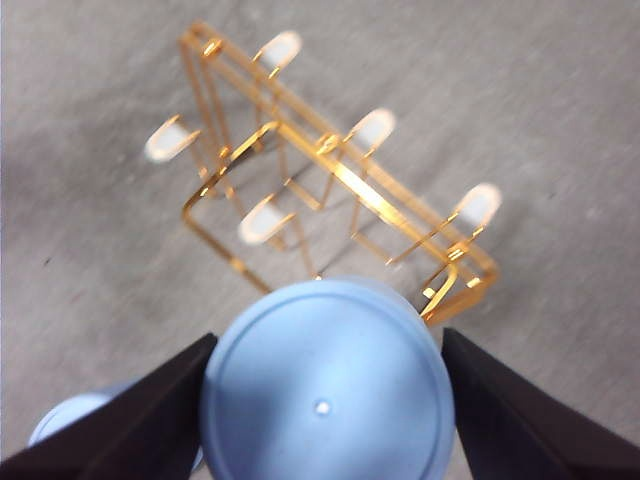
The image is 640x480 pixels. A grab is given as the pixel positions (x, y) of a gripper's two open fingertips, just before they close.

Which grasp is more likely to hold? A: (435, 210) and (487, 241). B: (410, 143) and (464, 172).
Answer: A

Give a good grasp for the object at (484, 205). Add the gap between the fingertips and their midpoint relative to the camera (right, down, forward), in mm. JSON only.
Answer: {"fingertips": [[439, 200], [491, 239]], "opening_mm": 41, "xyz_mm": [88, -12, 288]}

